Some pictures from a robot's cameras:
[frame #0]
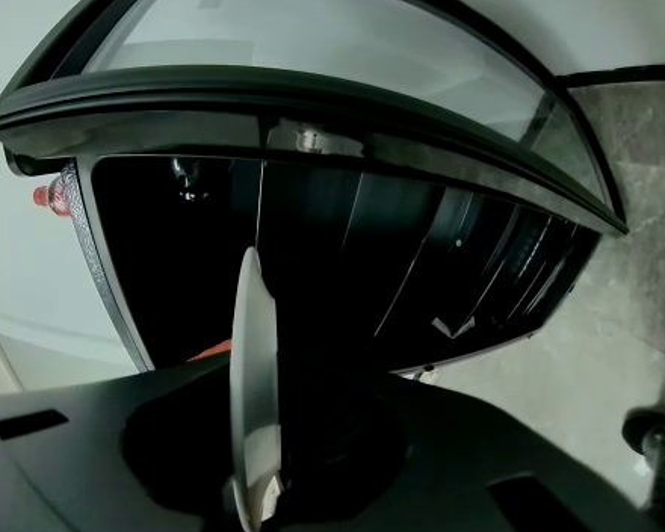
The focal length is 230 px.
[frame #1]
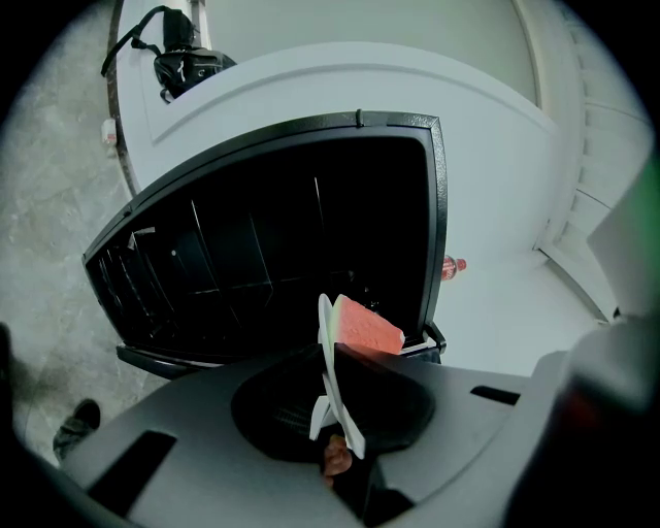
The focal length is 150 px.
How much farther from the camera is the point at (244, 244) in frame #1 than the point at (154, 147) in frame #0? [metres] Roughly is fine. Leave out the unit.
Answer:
0.36
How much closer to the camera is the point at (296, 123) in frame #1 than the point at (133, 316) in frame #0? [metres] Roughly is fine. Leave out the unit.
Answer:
0.06
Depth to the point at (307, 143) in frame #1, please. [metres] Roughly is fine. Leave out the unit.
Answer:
0.15
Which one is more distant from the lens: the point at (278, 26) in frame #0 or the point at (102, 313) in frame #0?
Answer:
point at (102, 313) in frame #0
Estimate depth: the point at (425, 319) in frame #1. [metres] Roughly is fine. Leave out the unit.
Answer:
0.26
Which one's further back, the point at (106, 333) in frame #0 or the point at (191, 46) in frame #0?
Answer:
point at (106, 333) in frame #0
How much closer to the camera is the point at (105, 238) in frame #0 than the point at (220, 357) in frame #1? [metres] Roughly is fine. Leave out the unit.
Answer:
0.14
